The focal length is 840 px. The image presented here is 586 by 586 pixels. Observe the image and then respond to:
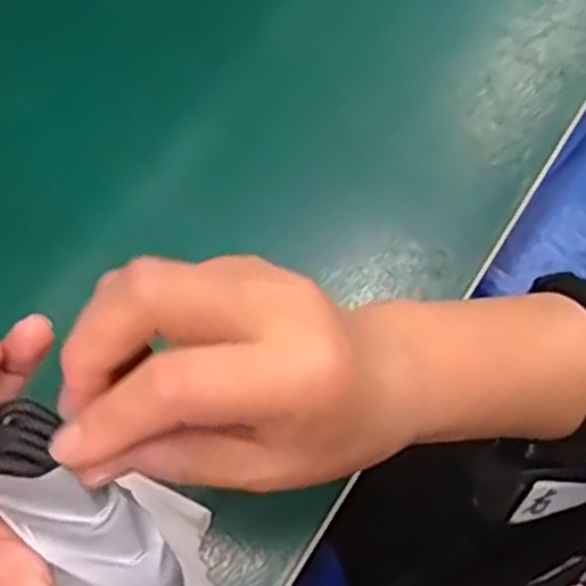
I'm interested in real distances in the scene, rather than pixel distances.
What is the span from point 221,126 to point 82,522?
1.033ft

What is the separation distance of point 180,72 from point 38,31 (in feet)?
0.303

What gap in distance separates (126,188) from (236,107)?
0.087 meters

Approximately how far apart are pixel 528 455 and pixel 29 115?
0.359 m

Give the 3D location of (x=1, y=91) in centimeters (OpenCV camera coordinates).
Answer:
(-18.4, -12.7, 51.5)

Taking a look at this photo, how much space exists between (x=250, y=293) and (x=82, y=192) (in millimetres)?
323

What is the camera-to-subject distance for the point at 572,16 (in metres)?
0.499

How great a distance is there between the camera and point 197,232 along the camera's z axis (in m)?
0.530

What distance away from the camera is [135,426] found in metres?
0.219

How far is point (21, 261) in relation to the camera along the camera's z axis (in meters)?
0.522

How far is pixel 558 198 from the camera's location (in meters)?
1.292

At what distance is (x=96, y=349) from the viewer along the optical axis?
8.90 inches

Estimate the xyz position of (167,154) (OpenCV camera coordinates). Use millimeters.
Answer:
(-80, -87, 522)

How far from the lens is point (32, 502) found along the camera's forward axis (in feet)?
0.787

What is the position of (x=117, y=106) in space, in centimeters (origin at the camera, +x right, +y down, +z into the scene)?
(-11.1, -11.7, 52.0)

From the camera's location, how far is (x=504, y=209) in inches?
18.00

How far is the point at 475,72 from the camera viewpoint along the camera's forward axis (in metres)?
0.492

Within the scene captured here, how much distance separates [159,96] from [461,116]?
18.1 cm
